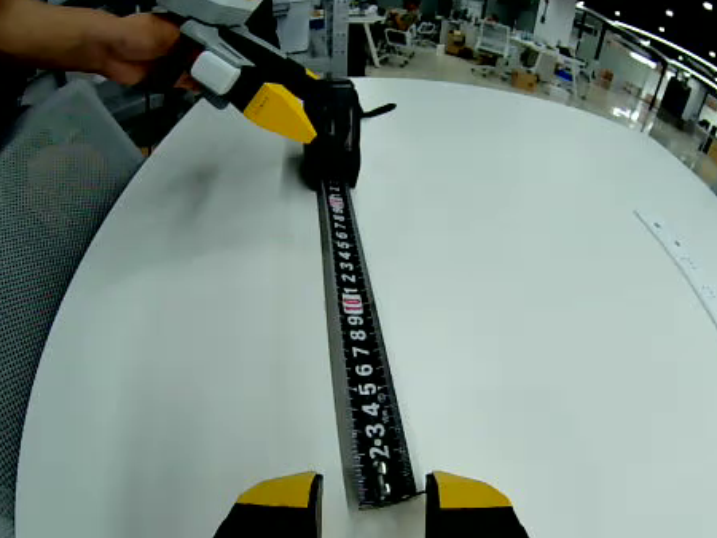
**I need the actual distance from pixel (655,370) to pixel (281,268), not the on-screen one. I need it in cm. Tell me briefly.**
Best guess: 26.9 centimetres.

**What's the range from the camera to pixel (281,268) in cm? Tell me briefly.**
Estimated at 21.1 centimetres.

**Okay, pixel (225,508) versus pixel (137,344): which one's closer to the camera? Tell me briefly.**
Looks like pixel (225,508).

